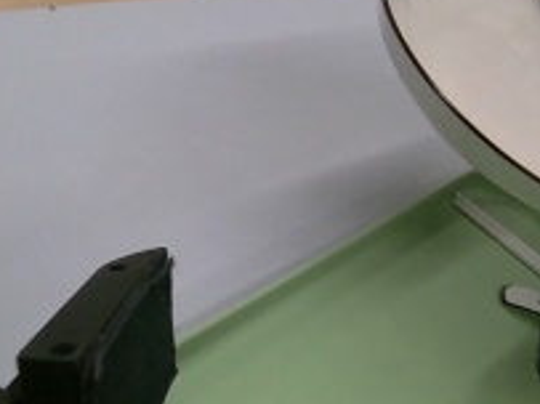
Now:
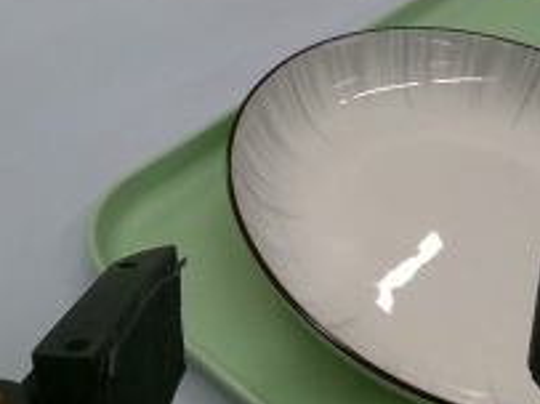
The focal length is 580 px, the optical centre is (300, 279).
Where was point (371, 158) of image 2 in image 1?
out of view
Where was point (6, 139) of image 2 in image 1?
out of view
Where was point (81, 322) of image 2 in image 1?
on the gripper
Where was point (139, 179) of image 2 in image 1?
out of view
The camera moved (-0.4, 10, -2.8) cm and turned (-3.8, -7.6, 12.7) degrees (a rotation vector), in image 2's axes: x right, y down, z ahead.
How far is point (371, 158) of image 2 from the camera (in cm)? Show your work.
In image 1: out of view, so can't triangulate
Depth by eye ≈ 23.8 cm
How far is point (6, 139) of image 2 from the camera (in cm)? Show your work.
In image 1: out of view, so can't triangulate
Depth by eye ≈ 23.4 cm
